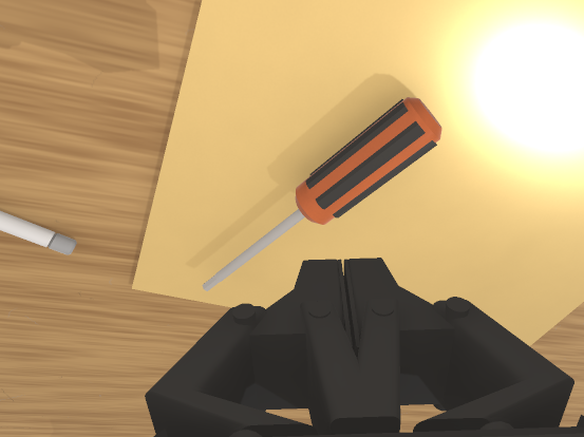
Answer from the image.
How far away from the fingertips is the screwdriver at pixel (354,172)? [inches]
~2.5 in
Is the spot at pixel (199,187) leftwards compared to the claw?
Yes
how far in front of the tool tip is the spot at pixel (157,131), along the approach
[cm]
~7.8 cm
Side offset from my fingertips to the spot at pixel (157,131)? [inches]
2.7 in to the left
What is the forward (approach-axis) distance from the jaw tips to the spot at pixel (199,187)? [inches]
~3.2 in
